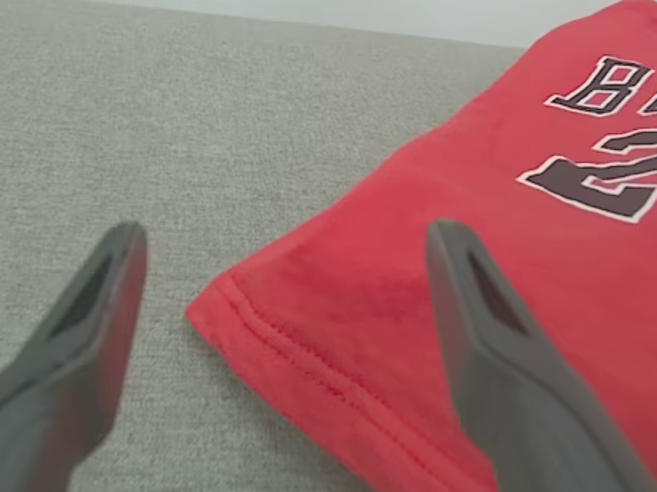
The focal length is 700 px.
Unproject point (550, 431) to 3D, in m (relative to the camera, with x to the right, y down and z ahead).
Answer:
(0.023, 0.019, 0.074)

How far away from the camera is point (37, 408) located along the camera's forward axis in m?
0.07

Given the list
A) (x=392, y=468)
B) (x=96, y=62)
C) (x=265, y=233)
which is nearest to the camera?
(x=392, y=468)

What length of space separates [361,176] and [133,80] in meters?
0.12

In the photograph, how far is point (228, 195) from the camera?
0.834 ft

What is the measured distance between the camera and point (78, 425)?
0.08 metres

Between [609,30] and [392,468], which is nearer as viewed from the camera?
[392,468]

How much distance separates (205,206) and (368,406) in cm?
11.3

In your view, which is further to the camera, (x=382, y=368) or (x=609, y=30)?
(x=609, y=30)

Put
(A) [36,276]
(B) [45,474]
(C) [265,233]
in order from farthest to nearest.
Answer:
(C) [265,233] > (A) [36,276] > (B) [45,474]

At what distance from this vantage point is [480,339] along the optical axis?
0.277 feet

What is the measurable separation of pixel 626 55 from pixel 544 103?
81 mm

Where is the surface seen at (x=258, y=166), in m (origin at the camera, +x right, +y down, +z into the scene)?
(-0.027, -0.032, 0.272)

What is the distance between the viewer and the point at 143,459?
6.83 inches

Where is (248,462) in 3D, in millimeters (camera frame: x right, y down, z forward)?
(-21, 57, 179)

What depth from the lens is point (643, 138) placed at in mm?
285

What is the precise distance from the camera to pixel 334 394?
0.550 ft

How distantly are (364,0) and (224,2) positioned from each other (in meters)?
0.12

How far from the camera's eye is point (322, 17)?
604 mm

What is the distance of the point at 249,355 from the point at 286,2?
476mm

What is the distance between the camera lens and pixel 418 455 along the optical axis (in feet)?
0.50

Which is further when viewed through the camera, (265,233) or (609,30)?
(609,30)

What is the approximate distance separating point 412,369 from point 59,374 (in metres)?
0.10
